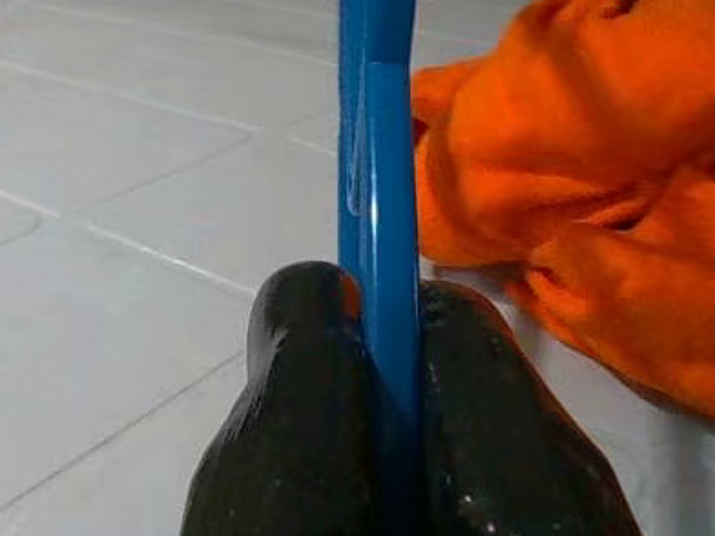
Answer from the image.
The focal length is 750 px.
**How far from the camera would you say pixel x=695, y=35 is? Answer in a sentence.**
Pixel x=695, y=35 sits about 193 mm away.

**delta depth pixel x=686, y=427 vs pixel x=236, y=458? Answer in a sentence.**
Pixel x=686, y=427 is 137 mm farther back.

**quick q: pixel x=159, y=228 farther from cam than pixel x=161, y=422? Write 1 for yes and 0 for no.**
1

